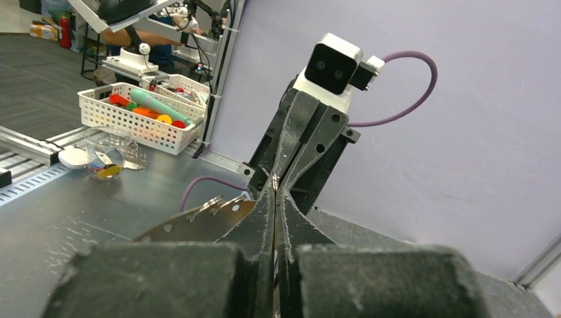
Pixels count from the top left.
Input: Which of the two, pixel (290, 185) or pixel (118, 116), is further from the camera?
Output: Pixel (118, 116) is deeper.
Input: Which of the two, pixel (17, 190) or pixel (298, 60), is further from the camera?
Output: Pixel (298, 60) is deeper.
Input: What is the depth value of pixel (522, 91)? Use mm.
Output: Pixel (522, 91) sits about 654 millimeters away.
Input: Guess how far pixel (191, 152) is from the lens. Use mm.
Output: About 817 millimeters.
Input: how far away is pixel (409, 117) from pixel (522, 91)
Use mm.
Output: About 247 millimeters apart.
Input: What's the camera's distance to pixel (409, 117)? Use mm.
Output: Maybe 720 millimeters.
